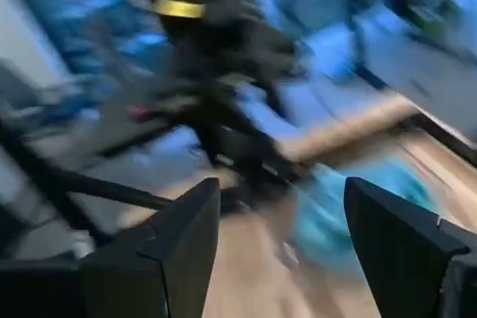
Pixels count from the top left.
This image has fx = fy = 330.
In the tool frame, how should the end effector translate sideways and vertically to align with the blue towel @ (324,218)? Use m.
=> The alignment correction needed for the blue towel @ (324,218) in the gripper frame is 0.09 m to the right and 0.23 m down.
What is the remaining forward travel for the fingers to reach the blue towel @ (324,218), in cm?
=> Moving straight along its axis, the tool tip reaches the level of the blue towel @ (324,218) after 32 cm.
